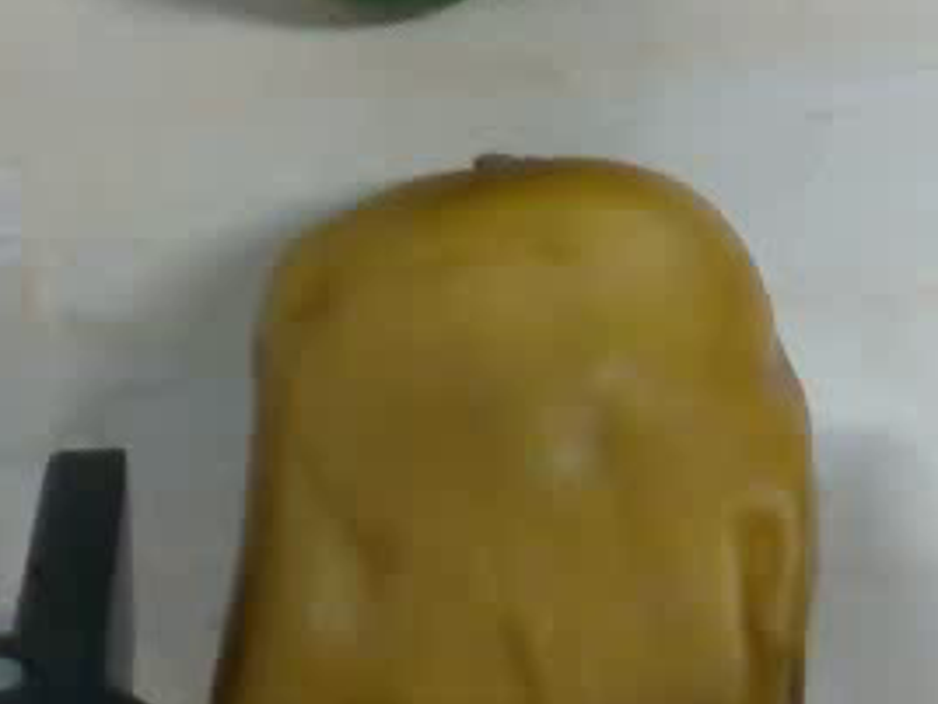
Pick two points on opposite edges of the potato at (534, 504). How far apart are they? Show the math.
Real size ~ 4.7 cm
Edge pixels: (249, 487), (815, 522)
Size in pixels = sqrt((815 - 249)**2 + (522 - 487)**2) = 567 px
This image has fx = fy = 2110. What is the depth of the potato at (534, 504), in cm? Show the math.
Depth = focal length * real size / size in pixels = 2110 * 4.7 / 567 = 17.5 cm
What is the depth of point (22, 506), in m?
0.21
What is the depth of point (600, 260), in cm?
17.9
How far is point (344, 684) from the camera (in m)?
0.17
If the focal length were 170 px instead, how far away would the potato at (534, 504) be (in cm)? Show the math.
Depth = focal length * real size / size in pixels = 170 * 4.7 / 567 = 1.4 cm
